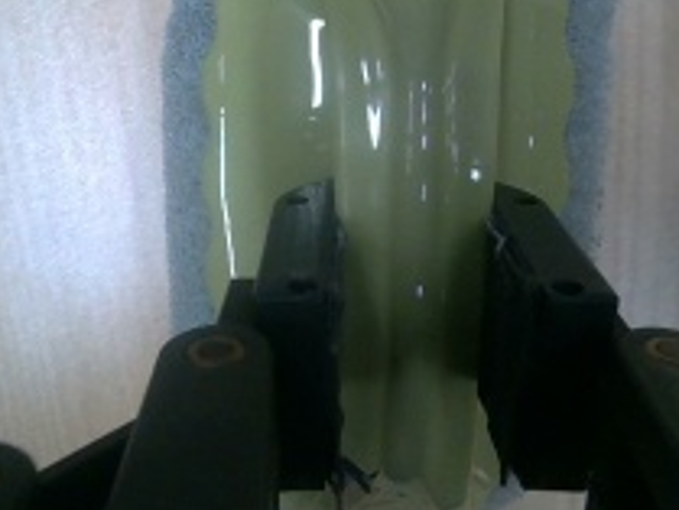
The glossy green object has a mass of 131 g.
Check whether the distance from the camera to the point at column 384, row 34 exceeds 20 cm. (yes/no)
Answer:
No
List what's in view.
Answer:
Black gripper jaws, a glossy green object, a speckled grey-blue piece with wavy edges, and a light wood-look surface.
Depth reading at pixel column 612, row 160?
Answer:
16.3 cm
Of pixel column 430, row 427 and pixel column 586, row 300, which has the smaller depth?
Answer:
Pixel column 586, row 300
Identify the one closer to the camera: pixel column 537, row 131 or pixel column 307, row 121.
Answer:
Pixel column 307, row 121
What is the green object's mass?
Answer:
131 g
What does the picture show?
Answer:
A black two-jawed gripper is positioned around part of a glossy, pale green object lying over a speckled grey-blue piece with wavy edges on a light wood-look surface.
